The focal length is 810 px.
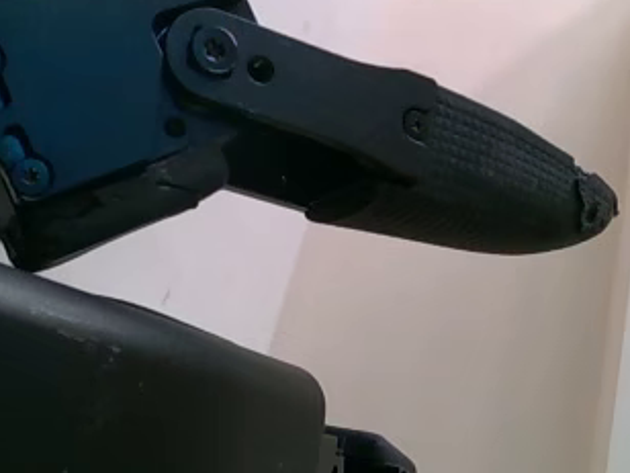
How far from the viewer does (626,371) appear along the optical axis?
1.261 ft

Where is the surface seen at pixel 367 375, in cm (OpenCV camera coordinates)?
(3.3, 9.0, 54.0)

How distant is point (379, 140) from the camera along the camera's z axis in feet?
0.300

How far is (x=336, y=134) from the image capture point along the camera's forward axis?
0.293 feet

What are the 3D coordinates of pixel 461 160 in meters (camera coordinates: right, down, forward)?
(0.017, -0.009, 0.096)

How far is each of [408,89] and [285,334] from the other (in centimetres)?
47.2

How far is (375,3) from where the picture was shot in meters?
0.597

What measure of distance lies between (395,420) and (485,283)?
4.17 inches

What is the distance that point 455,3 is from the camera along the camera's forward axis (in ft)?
1.977

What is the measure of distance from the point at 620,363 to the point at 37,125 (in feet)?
1.189

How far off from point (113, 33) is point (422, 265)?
478 mm

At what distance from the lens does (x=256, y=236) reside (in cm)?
50.6

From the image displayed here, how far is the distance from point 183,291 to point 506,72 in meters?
0.294

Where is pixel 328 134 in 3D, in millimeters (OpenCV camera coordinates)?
(1, -11, 89)

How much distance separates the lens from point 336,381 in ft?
1.779

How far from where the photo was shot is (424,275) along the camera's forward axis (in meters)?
0.546

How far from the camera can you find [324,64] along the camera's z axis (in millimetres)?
90
